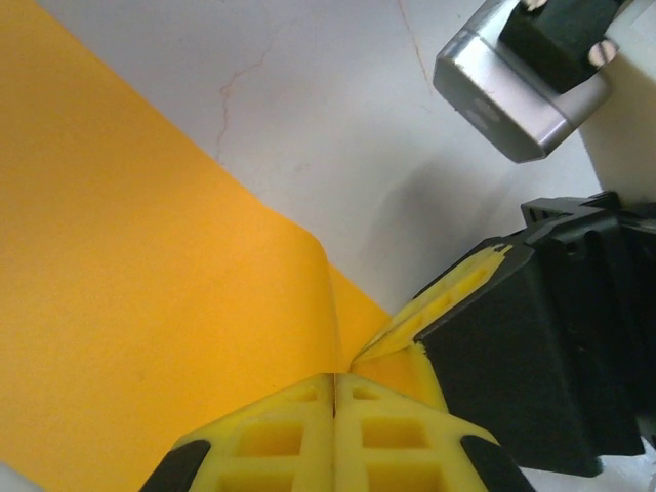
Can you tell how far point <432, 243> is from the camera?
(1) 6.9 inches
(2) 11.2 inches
(1)
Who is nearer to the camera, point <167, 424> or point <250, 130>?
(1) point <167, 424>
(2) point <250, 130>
(1)
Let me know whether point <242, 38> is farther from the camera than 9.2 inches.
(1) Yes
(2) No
(2)
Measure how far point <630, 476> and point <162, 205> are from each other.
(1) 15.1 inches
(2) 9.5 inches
(2)
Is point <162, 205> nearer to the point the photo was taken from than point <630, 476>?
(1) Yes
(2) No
(1)
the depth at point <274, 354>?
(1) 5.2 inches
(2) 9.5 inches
(1)
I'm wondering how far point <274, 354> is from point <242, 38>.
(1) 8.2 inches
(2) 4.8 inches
(2)
